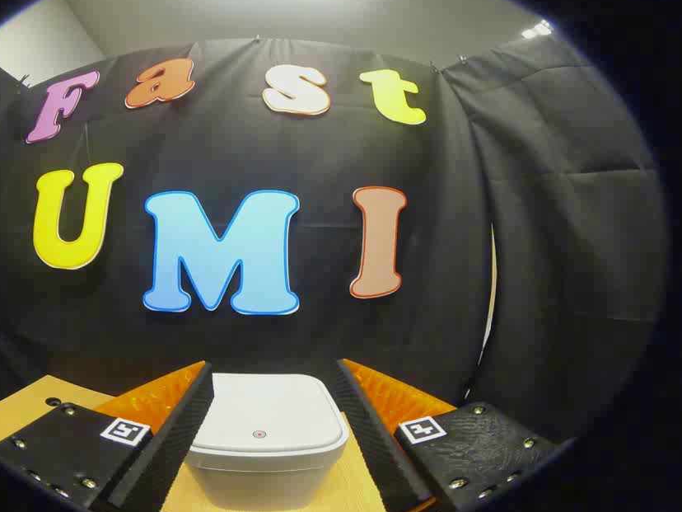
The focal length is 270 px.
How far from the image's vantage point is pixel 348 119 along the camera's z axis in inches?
23.63

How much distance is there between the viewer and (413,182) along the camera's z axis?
650 mm

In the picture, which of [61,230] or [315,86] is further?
[315,86]

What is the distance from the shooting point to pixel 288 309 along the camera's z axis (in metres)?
0.522

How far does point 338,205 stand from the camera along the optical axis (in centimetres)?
57.8

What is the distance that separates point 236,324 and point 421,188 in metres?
0.587

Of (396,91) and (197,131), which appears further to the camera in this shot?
(396,91)

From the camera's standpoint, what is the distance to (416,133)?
2.165ft

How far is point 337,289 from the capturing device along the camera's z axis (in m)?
0.582

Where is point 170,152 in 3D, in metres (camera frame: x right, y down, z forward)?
(-0.366, -0.271, 0.453)

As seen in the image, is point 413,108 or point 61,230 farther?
point 413,108

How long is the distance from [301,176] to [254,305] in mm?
329

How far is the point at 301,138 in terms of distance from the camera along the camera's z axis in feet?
1.825

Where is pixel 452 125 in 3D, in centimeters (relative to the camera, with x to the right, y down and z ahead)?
(37.5, -43.6, 66.7)

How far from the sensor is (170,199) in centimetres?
44.8

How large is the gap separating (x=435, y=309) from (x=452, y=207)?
30.6 cm

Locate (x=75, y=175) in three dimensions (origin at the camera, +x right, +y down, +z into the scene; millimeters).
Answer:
(-617, -231, 354)

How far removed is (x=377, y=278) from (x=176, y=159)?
1.824 feet

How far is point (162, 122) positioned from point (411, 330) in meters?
0.866

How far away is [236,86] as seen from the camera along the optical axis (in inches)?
20.10

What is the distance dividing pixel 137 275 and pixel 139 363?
0.802 feet
